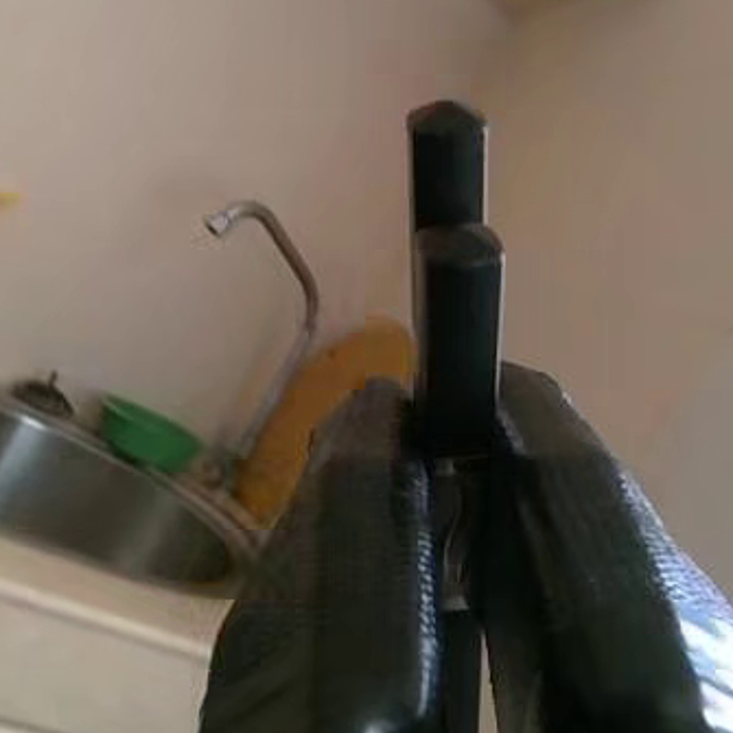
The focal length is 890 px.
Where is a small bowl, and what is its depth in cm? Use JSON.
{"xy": [138, 432], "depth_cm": 95.2}
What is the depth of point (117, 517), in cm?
87.0
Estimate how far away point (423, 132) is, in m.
0.089
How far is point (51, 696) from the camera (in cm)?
53.5
